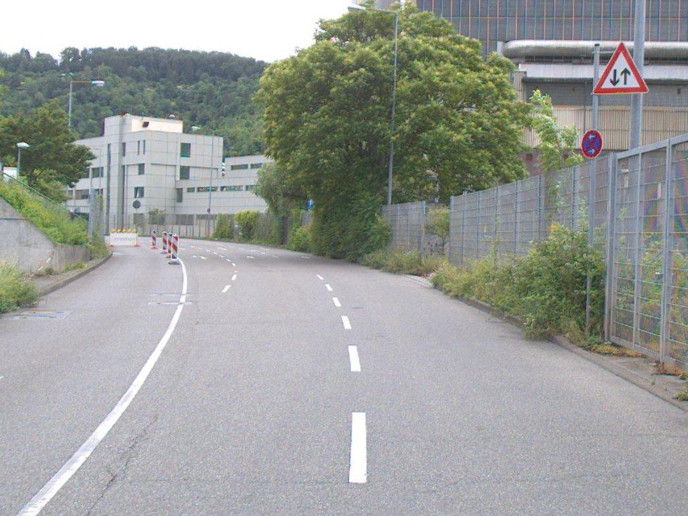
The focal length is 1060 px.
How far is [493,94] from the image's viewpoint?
52.4 meters

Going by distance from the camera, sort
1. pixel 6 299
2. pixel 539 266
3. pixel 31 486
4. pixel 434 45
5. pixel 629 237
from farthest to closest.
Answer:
pixel 434 45 > pixel 6 299 > pixel 539 266 > pixel 629 237 > pixel 31 486

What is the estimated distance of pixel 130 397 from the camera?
10520 millimetres

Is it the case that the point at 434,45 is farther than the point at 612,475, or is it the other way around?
the point at 434,45

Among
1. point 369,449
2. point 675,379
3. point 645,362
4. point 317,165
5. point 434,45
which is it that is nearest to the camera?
point 369,449

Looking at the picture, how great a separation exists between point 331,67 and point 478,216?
2345 cm

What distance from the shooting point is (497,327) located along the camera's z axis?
18617 millimetres

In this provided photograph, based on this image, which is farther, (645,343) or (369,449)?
(645,343)

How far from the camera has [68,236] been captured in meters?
40.5

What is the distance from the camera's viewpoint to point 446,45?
51.4m

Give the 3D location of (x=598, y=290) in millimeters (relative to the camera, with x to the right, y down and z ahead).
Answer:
(3707, 457, 15276)

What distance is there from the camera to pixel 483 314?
21911 mm

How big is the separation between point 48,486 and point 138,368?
611 cm

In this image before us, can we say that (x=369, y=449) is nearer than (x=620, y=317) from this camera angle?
Yes

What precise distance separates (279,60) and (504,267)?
125ft

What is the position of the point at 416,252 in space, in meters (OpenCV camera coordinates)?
(2.79, -0.21, 40.48)

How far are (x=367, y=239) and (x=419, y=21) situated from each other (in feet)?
43.7

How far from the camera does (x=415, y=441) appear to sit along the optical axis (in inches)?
323

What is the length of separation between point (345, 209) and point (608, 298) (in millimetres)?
40086

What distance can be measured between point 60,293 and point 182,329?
1088 centimetres

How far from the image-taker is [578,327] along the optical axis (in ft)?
50.8

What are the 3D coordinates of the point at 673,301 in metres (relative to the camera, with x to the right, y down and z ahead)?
(3.91, 0.49, 12.39)

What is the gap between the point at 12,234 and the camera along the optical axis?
33.6 meters
